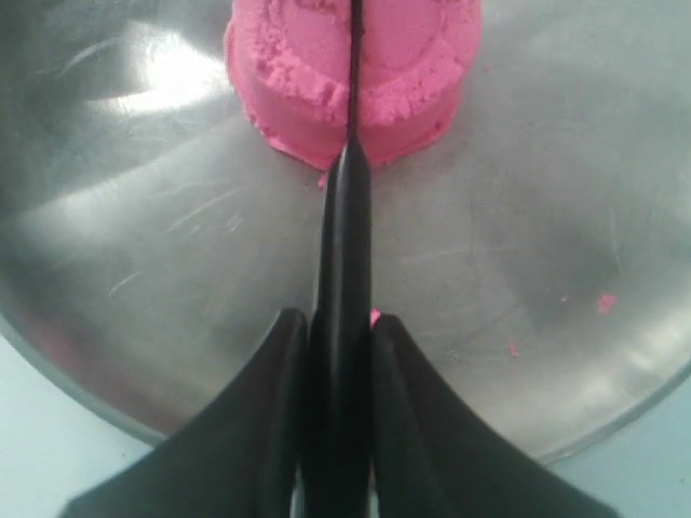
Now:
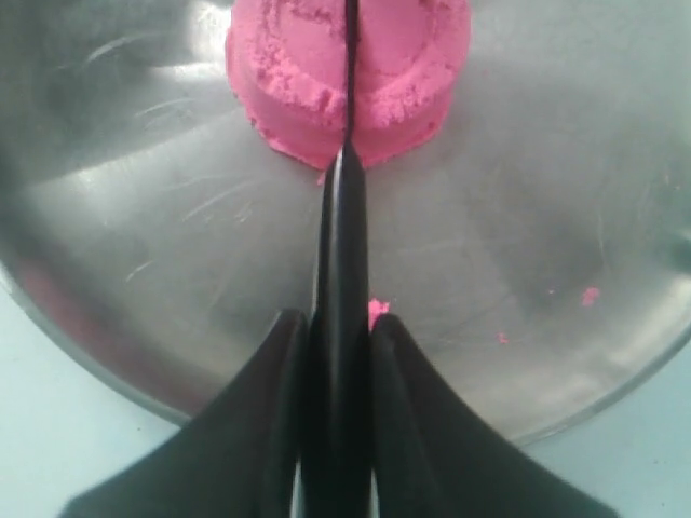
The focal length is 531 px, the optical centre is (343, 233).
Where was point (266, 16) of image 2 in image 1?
[267, 6]
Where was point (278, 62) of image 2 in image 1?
[279, 53]
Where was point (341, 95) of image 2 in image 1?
[345, 89]
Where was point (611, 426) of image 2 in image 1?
[638, 448]
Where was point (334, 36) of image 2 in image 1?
[338, 27]
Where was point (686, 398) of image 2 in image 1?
out of view
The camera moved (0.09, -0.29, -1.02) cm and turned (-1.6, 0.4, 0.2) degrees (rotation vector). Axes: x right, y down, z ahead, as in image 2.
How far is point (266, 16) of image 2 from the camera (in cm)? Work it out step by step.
Match in image 1: (267, 6)
Lens distortion: small
Without the rotation = (267, 6) rotated by (1.6, -0.4, -0.2) degrees = (261, -12)
Disparity in y = -12 - 16 = -28 px
Pixels from centre = -12 - 233 = -245 px
Depth = (focal length · move down - pixels from centre · move ahead) / disparity = (531 · (-0.29) - (-245) · (-1.02)) / (-28) = (-153.99 - 249.9) / (-28) = -403.89 / (-28) = 14.4 cm
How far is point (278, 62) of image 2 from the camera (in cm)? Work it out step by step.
Match in image 1: (279, 53)
Lens distortion: small
Without the rotation = (279, 53) rotated by (1.6, -0.4, -0.2) degrees = (274, 36)
Disparity in y = 36 - 62 = -26 px
Pixels from centre = 36 - 233 = -197 px
Depth = (focal length · move down - pixels from centre · move ahead) / disparity = (531 · (-0.29) - (-197) · (-1.02)) / (-26) = (-153.99 - 200.94) / (-26) = -354.93 / (-26) = 13.7 cm
